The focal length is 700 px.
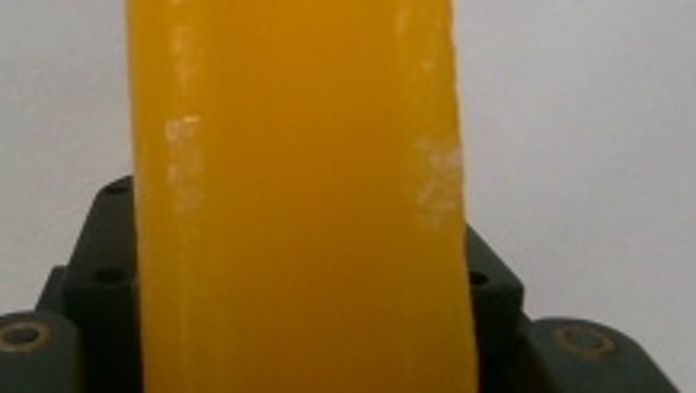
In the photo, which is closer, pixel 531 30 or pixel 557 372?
pixel 557 372

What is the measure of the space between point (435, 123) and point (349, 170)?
10 mm

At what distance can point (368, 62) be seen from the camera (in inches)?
2.93

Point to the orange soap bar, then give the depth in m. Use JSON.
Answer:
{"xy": [301, 263], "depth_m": 0.072}

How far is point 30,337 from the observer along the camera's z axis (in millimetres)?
73

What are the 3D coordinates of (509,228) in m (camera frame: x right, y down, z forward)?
(0.029, 0.006, 0.138)

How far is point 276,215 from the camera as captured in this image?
72 millimetres

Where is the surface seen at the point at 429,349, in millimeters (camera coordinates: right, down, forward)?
(8, 16, 75)

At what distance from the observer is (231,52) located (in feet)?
0.234

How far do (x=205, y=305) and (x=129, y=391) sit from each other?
0.020 meters

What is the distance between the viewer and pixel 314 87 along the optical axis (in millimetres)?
73

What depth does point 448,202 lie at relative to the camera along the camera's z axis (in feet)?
0.251

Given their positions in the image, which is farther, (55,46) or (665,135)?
(665,135)

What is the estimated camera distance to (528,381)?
78 millimetres

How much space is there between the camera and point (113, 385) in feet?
0.261

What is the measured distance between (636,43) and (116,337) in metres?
0.114

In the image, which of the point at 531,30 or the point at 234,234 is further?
the point at 531,30

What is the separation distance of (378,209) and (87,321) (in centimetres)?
3.6
